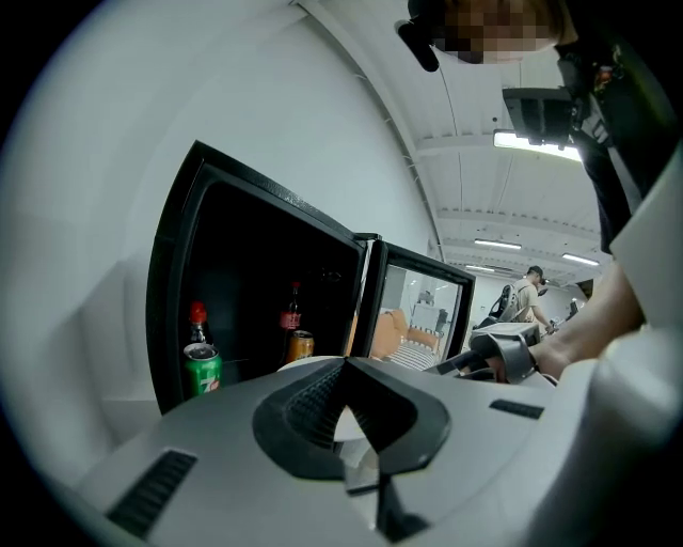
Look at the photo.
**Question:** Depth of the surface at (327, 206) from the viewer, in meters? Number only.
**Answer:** 0.869

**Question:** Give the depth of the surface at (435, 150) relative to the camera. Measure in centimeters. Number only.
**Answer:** 142.4

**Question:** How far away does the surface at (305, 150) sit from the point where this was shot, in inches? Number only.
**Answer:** 27.1

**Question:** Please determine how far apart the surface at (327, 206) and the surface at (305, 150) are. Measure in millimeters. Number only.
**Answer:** 322

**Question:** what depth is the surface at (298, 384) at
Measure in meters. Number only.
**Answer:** 0.068

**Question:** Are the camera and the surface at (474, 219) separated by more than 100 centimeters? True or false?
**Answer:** True.

